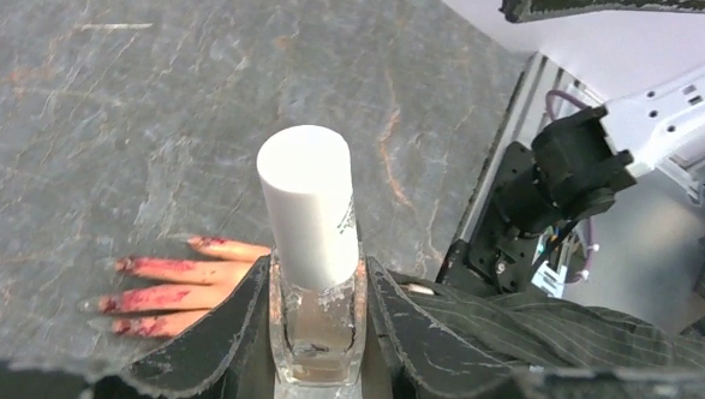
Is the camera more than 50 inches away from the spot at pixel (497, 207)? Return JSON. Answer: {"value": false}
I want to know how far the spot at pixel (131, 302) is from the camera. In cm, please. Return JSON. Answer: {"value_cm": 35.6}
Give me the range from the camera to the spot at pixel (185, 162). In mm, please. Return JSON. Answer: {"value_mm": 445}
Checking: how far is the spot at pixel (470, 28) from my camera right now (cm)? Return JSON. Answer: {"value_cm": 73.0}
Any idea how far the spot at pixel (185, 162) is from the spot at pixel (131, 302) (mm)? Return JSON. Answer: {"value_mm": 137}
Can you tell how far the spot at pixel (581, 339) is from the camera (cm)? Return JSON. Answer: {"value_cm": 48.5}
